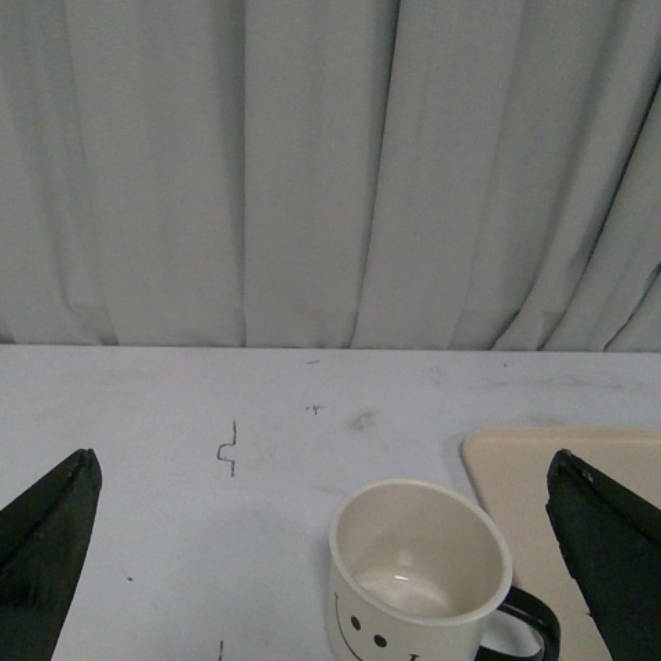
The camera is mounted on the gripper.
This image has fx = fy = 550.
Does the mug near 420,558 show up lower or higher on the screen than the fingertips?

lower

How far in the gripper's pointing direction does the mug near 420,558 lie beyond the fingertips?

16.7cm

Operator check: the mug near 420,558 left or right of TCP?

right

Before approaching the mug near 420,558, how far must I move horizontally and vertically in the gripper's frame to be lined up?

right by 9.8cm and down by 24.3cm

